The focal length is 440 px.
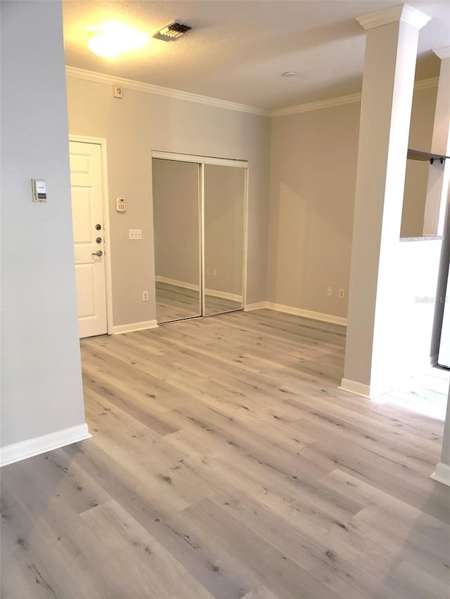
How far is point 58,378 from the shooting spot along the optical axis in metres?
2.56

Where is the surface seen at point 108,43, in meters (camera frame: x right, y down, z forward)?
(-0.89, -1.95, 3.38)

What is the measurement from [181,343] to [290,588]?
318cm

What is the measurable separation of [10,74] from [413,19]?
8.48 ft

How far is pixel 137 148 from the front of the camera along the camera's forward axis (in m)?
4.89

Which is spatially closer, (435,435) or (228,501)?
(228,501)

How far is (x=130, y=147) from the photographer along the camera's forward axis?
15.9 feet

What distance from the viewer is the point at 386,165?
3.06 m

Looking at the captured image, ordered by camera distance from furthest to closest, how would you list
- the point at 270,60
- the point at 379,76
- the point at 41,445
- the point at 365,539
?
1. the point at 270,60
2. the point at 379,76
3. the point at 41,445
4. the point at 365,539

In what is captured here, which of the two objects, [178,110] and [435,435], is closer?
[435,435]

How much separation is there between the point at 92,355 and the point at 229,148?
10.4 ft

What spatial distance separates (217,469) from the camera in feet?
7.88

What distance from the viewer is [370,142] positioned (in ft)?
10.3

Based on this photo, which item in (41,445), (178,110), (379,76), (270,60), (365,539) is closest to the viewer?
(365,539)

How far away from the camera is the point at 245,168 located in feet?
19.6

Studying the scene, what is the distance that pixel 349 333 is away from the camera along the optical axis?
3422 millimetres

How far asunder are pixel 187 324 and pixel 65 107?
11.2ft

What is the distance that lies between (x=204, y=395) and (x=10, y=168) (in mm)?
2004

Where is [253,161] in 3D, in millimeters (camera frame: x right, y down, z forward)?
(386, -1875, 6023)

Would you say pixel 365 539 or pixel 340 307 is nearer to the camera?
pixel 365 539

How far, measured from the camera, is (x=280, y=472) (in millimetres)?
2387

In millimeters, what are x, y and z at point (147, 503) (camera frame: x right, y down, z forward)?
(-369, 972, 2113)

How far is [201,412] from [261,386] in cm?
66
